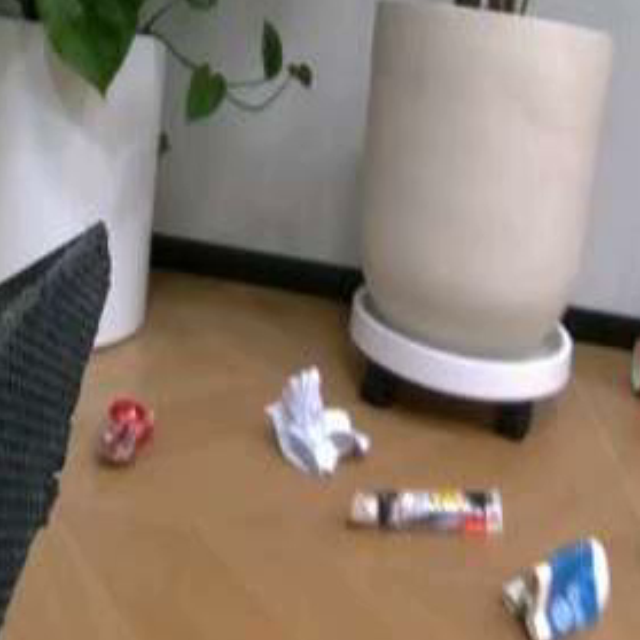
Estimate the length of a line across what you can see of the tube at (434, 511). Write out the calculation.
True size ~ 20.5 cm
Opposite edges: (349, 511), (501, 511)
Size in the image = 501 - 349 = 152 px
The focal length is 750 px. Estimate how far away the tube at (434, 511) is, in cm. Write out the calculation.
Depth = focal length * true size / size in the image = 750 * 20.5 / 152 = 101.2 cm
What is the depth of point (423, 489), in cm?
103.6
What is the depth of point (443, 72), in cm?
111.3
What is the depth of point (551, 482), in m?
1.103
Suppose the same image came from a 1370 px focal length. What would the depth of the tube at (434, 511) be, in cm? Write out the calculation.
Depth = focal length * true size / size in the image = 1370 * 20.5 / 152 = 184.8 cm
